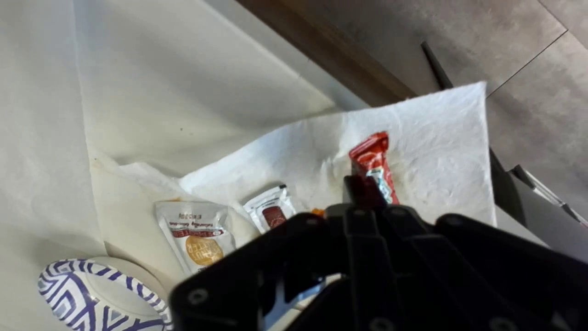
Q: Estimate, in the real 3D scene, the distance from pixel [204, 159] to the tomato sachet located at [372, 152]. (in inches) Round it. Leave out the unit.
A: 6
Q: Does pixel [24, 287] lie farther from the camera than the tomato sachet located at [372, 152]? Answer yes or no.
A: Yes
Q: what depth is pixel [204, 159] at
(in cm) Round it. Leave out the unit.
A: 26
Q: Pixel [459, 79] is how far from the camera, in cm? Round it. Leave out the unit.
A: 100
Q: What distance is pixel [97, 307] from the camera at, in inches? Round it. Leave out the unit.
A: 15
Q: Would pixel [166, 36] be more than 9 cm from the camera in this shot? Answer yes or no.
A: Yes
